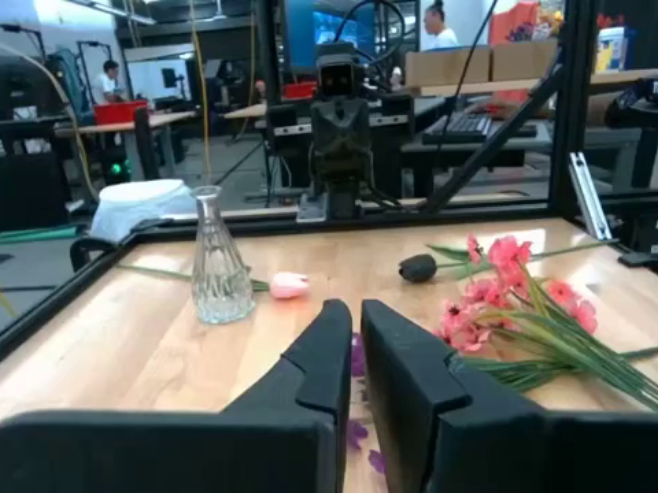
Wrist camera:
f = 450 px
fingertip distance (the pink bud seen at [289, 285]) - 416 millimetres
remaining fingertip advance to the pink spray seen at [503, 296] - 288 millimetres
lateral move to align with the pink spray seen at [503, 296] - 170 millimetres right
